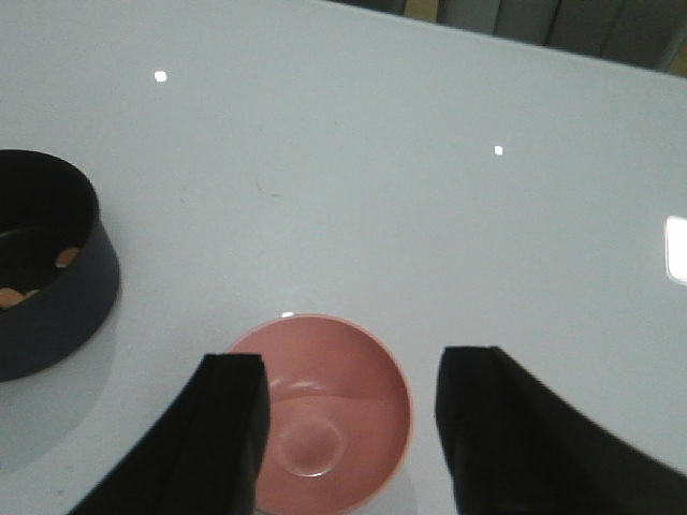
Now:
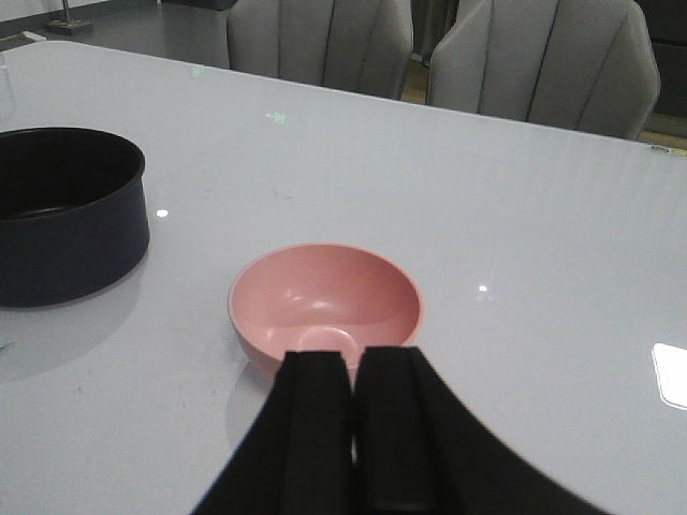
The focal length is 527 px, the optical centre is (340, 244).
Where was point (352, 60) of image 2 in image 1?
out of view
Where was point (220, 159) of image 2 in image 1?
[197, 135]
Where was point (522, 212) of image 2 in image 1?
[535, 205]
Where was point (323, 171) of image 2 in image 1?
[314, 148]
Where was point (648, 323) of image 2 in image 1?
[657, 369]
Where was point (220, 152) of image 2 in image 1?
[196, 124]
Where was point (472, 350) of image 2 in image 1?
hidden
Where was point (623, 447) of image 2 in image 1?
out of view
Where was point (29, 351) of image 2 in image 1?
[6, 440]
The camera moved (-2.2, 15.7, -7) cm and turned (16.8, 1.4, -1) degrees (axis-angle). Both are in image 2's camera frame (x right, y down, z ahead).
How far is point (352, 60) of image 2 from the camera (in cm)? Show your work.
In image 1: out of view, so can't triangulate
Depth by eye ≈ 134.0 cm
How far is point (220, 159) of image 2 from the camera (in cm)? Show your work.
In image 1: (197, 135)
Lens distortion: small
Corrected for the turn = (197, 135) rotated by (-16.8, -1.4, 1) degrees = (186, 288)
Parallax in y = 288 - 159 = 129 px
Pixels from centre = 288 - 244 = 44 px
Depth = (focal length × move down - pixels from centre × move ahead) / parallax = (527 × 15.7 - 44 × (-7)) / 129 = (8273.9 - (-308)) / 129 = 8581.9 / 129 = 66.5 cm
